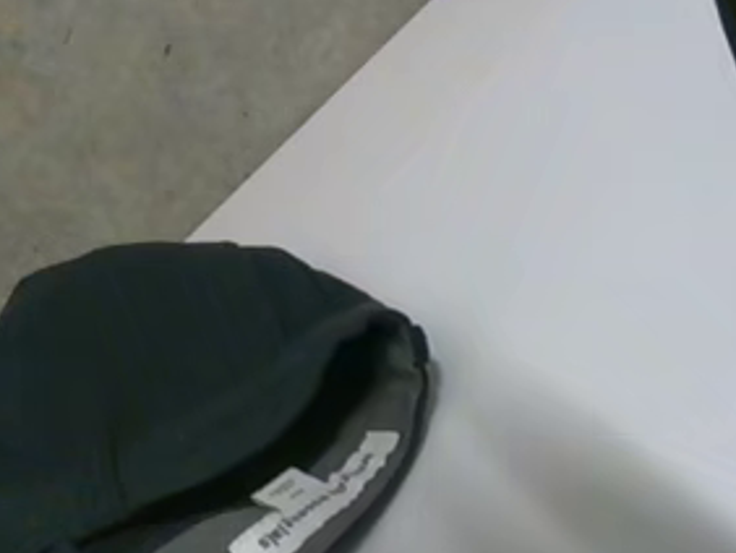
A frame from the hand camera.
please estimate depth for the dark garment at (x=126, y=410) Approx. 39.0 cm
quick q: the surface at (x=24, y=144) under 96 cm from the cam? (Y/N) Y
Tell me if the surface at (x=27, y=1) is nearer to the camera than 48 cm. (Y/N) N
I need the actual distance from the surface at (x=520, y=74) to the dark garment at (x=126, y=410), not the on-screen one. Approx. 25.3 cm
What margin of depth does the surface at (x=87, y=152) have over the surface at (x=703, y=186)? Approx. 30.6 cm
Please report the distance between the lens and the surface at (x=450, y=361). Approx. 37.5 cm
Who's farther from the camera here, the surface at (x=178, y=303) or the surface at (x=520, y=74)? The surface at (x=520, y=74)
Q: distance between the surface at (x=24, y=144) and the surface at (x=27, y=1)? Approx. 9.1 cm
